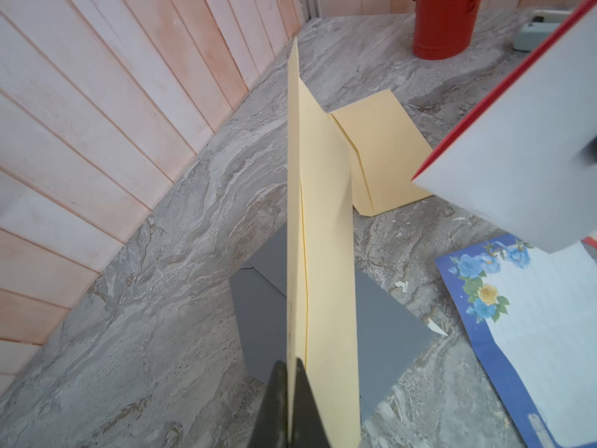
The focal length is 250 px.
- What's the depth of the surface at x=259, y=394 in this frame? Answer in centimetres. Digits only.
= 26.6
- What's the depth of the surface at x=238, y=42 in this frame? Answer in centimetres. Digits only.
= 53.3
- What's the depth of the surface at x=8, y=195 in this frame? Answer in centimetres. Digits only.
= 32.0
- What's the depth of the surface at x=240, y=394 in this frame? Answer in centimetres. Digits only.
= 27.2
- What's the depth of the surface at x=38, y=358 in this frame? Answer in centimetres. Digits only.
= 37.4
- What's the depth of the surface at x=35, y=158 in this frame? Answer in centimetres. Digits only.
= 33.3
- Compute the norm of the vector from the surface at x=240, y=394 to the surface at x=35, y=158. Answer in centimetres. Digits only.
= 39.7
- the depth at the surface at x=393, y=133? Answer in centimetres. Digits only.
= 38.8
